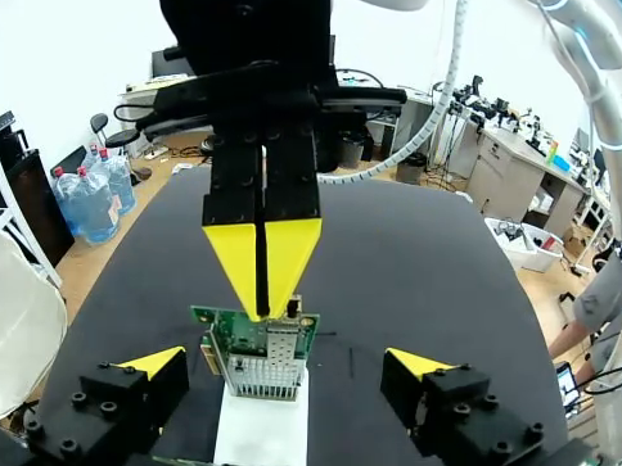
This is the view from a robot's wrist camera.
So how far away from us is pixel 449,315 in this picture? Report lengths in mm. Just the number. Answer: 320
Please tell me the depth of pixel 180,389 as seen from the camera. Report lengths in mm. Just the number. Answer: 81
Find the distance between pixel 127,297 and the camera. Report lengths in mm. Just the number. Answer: 281
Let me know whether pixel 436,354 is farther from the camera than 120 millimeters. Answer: yes
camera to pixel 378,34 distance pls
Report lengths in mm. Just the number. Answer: 2071
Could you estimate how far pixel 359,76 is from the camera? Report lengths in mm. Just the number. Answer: 2263
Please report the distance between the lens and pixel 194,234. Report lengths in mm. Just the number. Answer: 387
